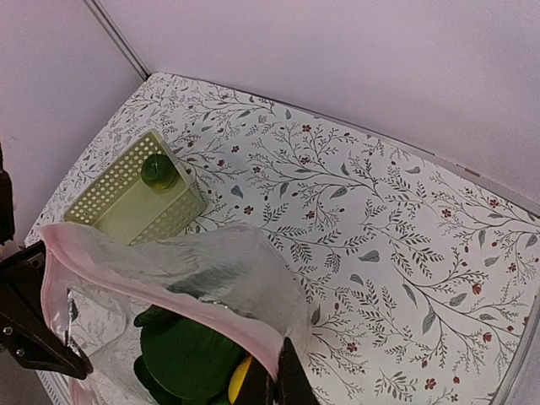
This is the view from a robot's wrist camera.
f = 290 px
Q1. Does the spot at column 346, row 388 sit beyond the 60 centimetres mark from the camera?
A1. nope

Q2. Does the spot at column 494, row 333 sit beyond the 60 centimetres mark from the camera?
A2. nope

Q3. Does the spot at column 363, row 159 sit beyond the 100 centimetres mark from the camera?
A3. nope

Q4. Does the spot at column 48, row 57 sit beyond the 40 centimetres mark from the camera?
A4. yep

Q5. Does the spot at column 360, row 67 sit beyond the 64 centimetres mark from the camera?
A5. nope

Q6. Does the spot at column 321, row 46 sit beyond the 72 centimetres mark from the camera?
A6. nope

